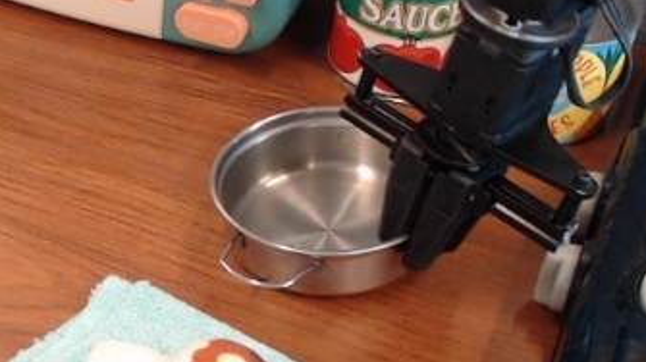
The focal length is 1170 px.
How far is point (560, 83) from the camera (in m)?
0.435
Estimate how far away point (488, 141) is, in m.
0.420
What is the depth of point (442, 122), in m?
0.427
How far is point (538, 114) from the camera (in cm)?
43.9
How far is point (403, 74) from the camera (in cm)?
44.5
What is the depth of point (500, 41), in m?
0.391
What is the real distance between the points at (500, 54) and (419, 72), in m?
0.050
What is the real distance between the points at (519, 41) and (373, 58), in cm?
7.3
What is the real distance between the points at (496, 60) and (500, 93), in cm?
1.2
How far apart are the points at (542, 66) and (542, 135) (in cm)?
2.9
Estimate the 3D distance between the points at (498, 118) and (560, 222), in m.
0.044
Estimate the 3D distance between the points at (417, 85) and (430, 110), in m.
0.015
